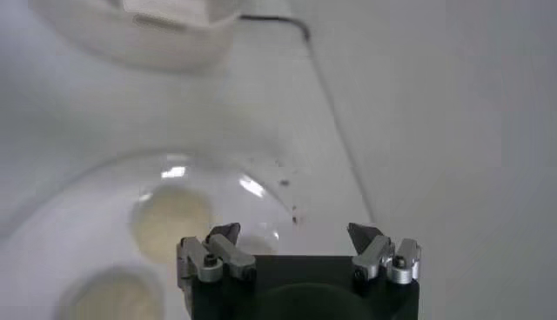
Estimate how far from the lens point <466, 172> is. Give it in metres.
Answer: Around 0.368 metres.
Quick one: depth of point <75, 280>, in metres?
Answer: 0.276 metres.
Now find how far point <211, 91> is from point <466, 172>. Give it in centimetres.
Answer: It's about 35.0 centimetres.
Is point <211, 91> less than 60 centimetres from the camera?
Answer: Yes
